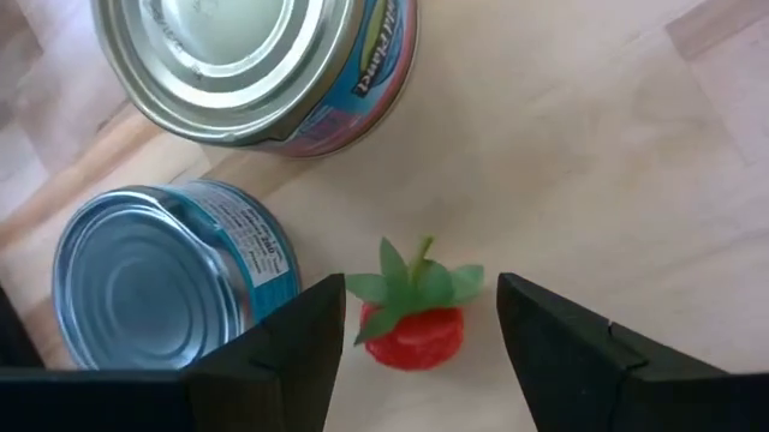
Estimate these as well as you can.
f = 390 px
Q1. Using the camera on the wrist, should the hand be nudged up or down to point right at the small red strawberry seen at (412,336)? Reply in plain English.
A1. Head down to aim at the small red strawberry.

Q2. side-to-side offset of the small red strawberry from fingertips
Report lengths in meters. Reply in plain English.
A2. That's 0.002 m left.

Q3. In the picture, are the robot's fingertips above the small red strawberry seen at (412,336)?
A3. Yes.

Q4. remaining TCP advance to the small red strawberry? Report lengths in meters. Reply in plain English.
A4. 0.006 m.

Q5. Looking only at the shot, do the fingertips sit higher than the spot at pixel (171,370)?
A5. Yes.

